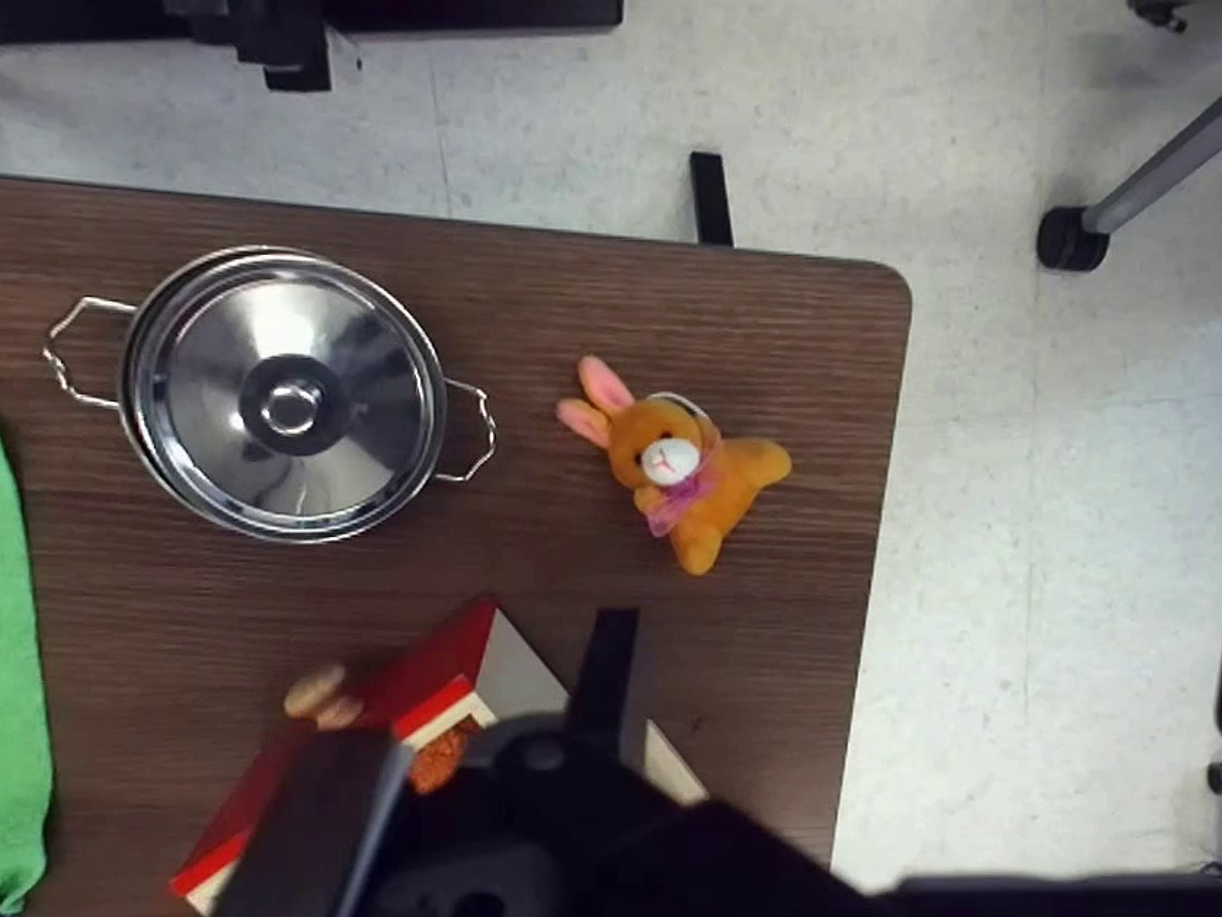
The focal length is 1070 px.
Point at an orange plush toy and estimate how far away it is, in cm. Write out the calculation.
Location: (696, 475)
Opposite edges: (579, 382), (742, 516)
Size in the image = sqrt((742 - 579)^2 + (516 - 382)^2) = 211 px
Real size: about 8.1 cm
Depth = focal length * real size / size in the image = 1070 * 8.1 / 211 = 41.1 cm
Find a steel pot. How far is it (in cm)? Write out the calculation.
Location: (282, 383)
Opposite edges: (172, 493), (376, 284)
Size in the image = sqrt((376 - 172)^2 + (493 - 284)^2) = 292 px
Real size: about 9.9 cm
Depth = focal length * real size / size in the image = 1070 * 9.9 / 292 = 36.3 cm
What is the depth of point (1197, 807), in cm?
138.6
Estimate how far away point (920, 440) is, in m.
1.167
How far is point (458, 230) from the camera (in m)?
0.388
